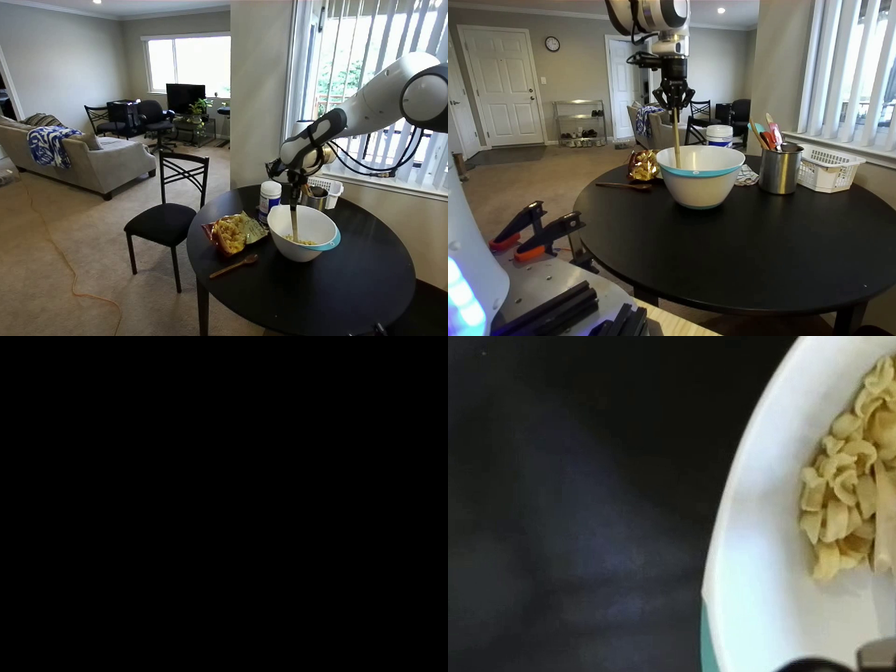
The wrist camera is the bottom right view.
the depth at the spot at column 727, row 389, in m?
0.424

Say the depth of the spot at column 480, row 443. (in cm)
45.9

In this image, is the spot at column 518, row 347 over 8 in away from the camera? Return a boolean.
True

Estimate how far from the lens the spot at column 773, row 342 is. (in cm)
41.2

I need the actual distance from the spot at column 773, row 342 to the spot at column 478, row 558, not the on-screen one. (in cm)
21.9

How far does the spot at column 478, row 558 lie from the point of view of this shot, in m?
0.480

